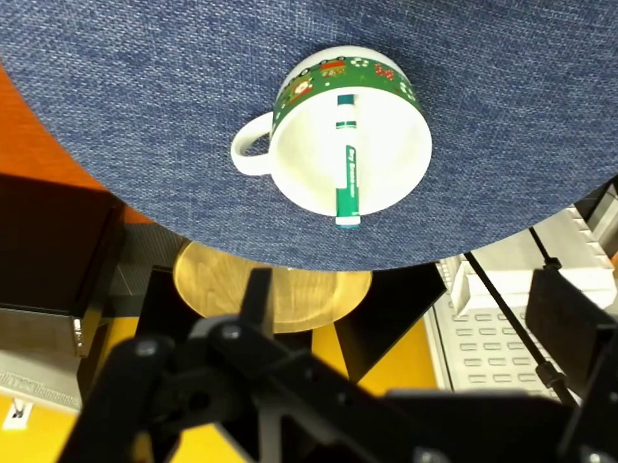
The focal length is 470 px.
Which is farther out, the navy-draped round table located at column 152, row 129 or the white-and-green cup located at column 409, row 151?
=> The navy-draped round table
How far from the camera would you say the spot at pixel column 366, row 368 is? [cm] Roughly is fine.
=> ~146 cm
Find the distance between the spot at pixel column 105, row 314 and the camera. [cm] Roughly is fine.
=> ~175 cm
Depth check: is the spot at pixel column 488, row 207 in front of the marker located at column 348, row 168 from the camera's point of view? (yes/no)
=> No
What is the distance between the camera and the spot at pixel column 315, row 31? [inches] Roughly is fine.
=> ~14 in
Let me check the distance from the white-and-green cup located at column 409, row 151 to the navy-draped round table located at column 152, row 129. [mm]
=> ~230 mm
